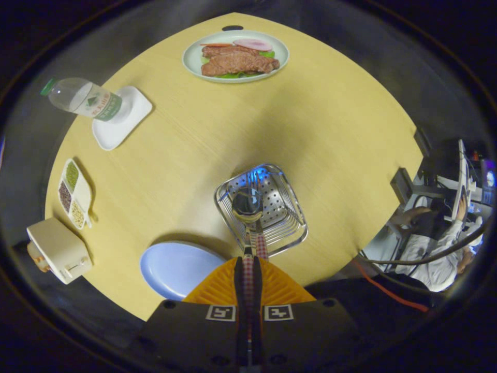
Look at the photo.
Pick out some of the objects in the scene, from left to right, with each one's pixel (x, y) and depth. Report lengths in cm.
- blue plate: [173, 269], 28.0 cm
- metal wire basket: [283, 222], 27.4 cm

